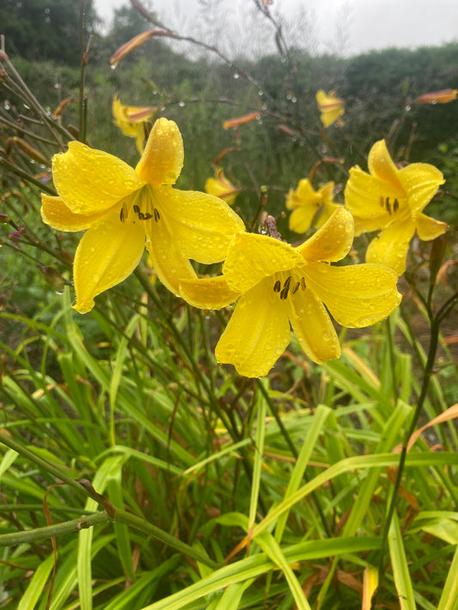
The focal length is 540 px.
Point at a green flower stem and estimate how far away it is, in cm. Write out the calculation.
Location: (406, 443)
Opposite edges: (372, 605), (439, 317)
Size in the image = √((439 - 372)² + (605 - 317)²) = 296 px
Actual size ≈ 15.1 cm
Distance = focal length · actual size / size in the image = 540 · 15.1 / 296 = 27.5 cm
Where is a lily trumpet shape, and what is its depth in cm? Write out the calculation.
Location: (293, 296)
Opposite edges: (188, 301), (393, 272)
Size in the image = √((393 - 188)² + (301 - 272)²) = 207 px
Actual size ≈ 9.3 cm
Distance = focal length · actual size / size in the image = 540 · 9.3 / 207 = 24.3 cm
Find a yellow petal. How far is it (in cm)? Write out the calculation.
Location: (106, 257)
Opposite edges: (75, 308), (128, 223)
Size in the image = √((128 - 75)² + (308 - 223)²) = 100 px
Actual size ≈ 4.8 cm
Distance = focal length · actual size / size in the image = 540 · 4.8 / 100 = 25.9 cm
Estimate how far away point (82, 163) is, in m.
0.23
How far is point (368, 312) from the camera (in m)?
0.24
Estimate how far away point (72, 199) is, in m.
0.24
